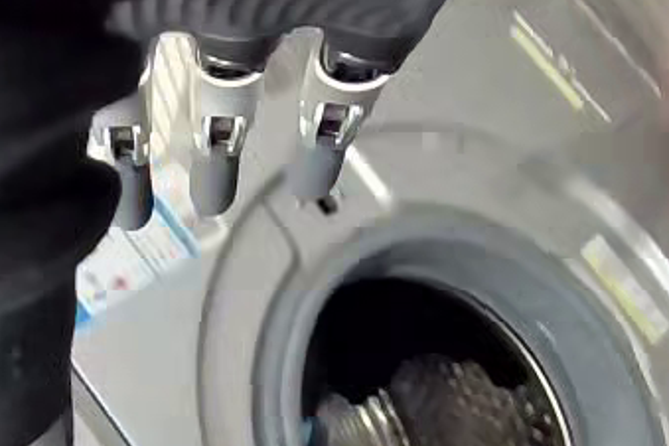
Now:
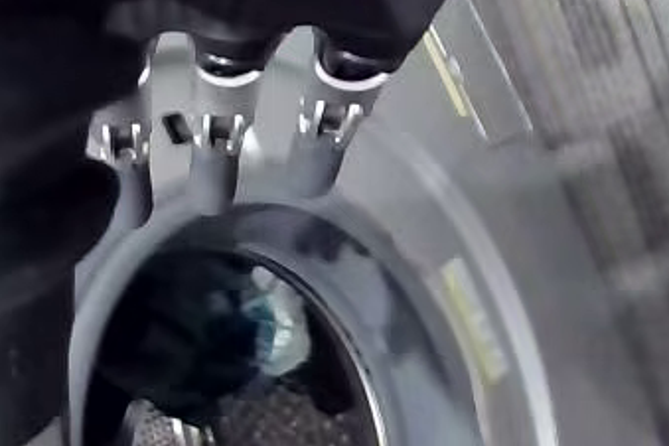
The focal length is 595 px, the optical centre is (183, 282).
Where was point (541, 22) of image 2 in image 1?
out of view
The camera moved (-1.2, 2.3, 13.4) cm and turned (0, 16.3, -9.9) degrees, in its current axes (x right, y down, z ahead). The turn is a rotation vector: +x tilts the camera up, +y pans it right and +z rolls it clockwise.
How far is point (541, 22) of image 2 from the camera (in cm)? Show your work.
In image 1: out of view, so can't triangulate
Depth by eye: about 53.1 cm
